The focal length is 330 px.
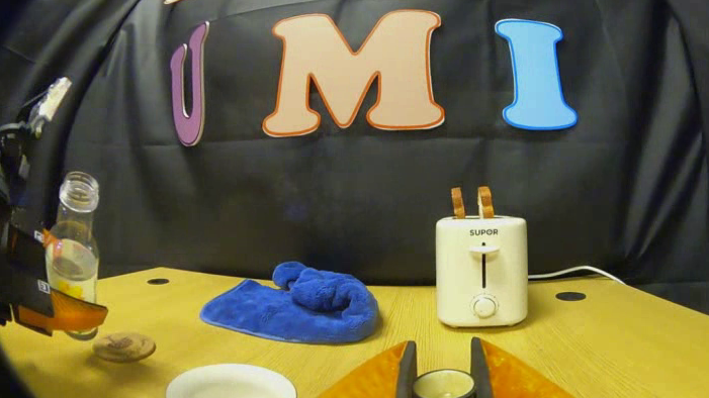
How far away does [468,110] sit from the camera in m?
0.65

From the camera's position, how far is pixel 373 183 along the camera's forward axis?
0.71 meters

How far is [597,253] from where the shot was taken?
1.836ft

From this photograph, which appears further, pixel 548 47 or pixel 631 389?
pixel 548 47

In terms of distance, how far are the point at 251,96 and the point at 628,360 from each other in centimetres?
90.0

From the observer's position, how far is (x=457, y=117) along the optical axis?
66.1cm

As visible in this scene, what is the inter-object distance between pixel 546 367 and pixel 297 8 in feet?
3.21

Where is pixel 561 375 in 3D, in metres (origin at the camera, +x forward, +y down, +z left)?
(0.241, 0.215, -0.201)

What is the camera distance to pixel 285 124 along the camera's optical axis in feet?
2.40

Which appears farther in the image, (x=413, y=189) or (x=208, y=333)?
(x=413, y=189)

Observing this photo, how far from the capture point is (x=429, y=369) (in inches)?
12.71

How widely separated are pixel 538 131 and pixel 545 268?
1.148 ft

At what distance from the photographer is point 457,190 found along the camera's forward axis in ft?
1.83

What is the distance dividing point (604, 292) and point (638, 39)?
2.310 ft

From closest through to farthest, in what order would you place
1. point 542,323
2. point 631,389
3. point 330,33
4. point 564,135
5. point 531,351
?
point 631,389
point 531,351
point 542,323
point 564,135
point 330,33

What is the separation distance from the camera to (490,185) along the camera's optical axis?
64.8 centimetres

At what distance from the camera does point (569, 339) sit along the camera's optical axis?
31.9 centimetres

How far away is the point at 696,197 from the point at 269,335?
2.807ft

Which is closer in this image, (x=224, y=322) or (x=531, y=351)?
(x=531, y=351)

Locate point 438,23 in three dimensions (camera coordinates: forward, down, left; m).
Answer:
(0.656, -0.478, -0.168)

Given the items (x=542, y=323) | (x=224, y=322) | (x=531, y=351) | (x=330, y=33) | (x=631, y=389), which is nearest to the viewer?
(x=631, y=389)

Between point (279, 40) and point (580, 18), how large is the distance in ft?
2.52

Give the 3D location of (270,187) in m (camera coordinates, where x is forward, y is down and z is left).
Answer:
(0.752, -0.031, 0.200)
